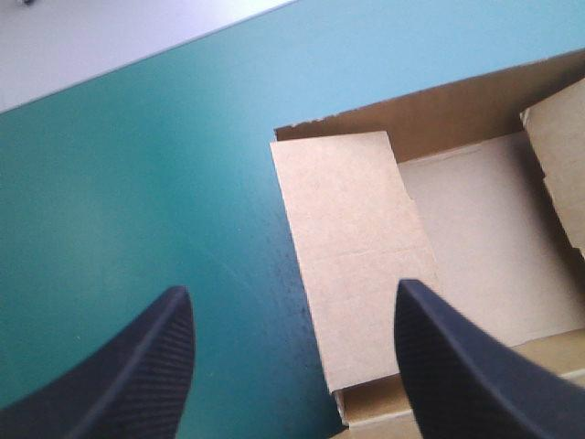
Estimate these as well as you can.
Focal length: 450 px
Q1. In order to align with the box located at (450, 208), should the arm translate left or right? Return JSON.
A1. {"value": "right"}

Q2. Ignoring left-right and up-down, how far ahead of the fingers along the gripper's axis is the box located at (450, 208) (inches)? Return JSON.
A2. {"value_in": 10.8}

